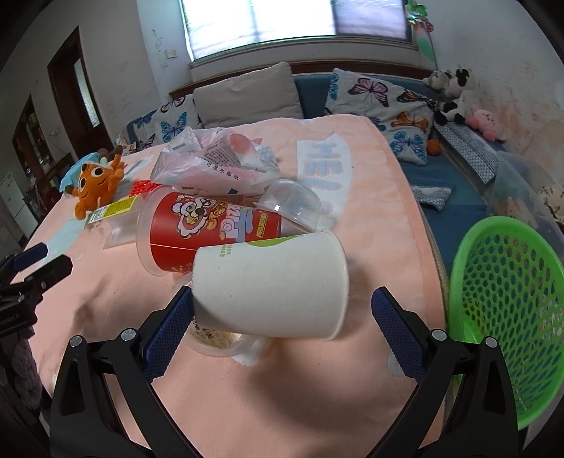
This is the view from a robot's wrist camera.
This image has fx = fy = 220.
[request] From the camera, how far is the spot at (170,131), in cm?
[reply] 113.0 cm
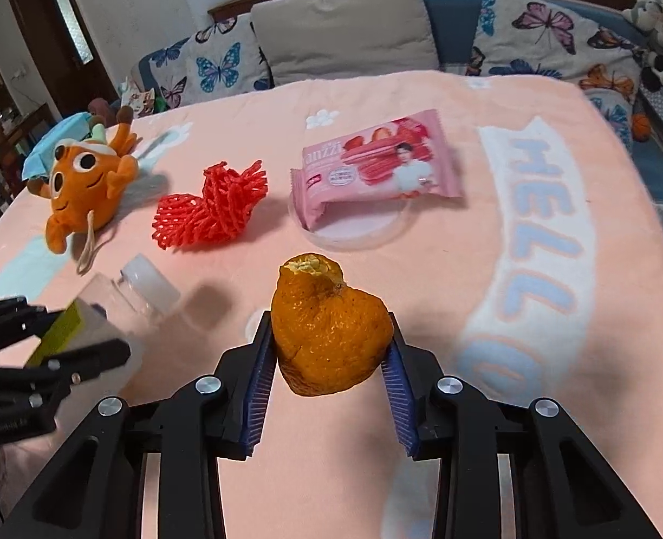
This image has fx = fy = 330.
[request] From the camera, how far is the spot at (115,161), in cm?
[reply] 32.7 cm
